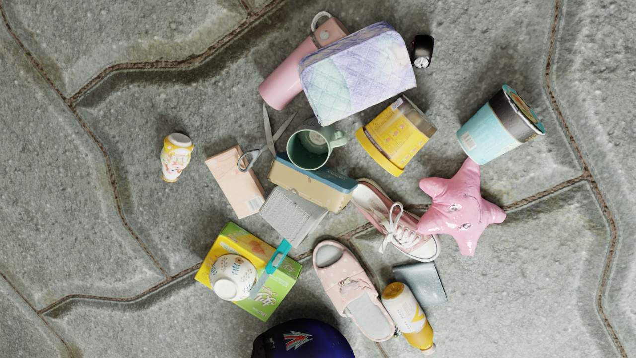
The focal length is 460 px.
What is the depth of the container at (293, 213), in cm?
97.8
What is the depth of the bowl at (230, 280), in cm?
102.7
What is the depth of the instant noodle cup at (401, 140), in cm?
85.6
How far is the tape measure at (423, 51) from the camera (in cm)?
81.3
